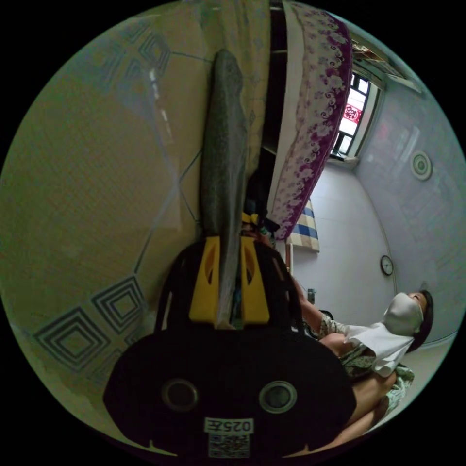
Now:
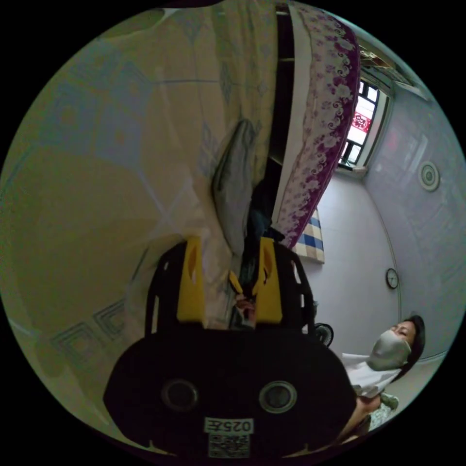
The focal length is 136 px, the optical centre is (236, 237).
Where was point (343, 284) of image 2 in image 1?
[339, 271]
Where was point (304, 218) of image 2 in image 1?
[298, 207]
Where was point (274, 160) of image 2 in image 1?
[267, 150]
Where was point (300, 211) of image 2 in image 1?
[294, 201]
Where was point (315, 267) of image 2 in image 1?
[310, 255]
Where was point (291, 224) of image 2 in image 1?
[286, 214]
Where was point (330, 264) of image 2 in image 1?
[325, 253]
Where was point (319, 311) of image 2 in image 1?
[317, 299]
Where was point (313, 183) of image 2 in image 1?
[307, 172]
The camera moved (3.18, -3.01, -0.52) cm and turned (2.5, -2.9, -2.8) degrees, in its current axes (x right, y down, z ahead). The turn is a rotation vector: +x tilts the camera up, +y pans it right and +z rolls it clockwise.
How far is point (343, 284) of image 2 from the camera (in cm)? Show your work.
Same point in image 1: (339, 271)
Lens distortion: too large to triangulate
Depth ≈ 198.2 cm
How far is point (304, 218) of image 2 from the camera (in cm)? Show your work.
Same point in image 1: (298, 207)
Lens distortion: too large to triangulate
Depth ≈ 152.7 cm
